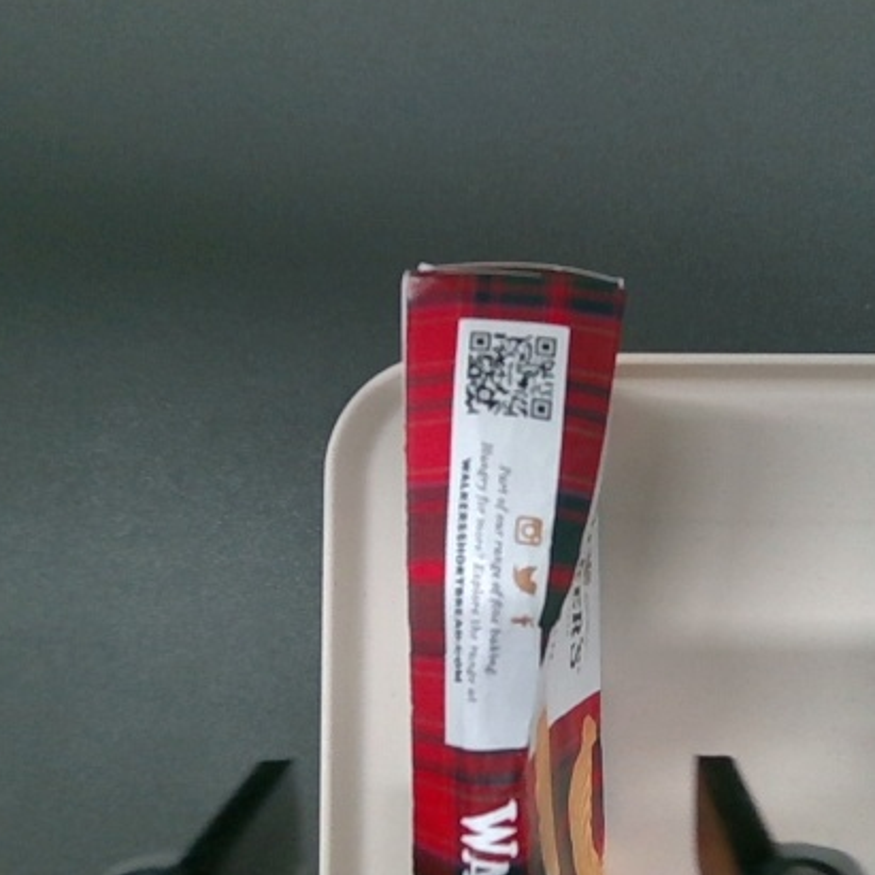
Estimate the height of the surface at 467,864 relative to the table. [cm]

12.2 centimetres.

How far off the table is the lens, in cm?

24.7 centimetres.

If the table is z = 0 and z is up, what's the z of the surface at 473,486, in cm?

12.5 centimetres.

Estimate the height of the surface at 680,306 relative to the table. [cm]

0.0 centimetres.

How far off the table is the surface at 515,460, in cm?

12.5 centimetres.

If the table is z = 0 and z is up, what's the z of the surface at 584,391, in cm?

12.2 centimetres.

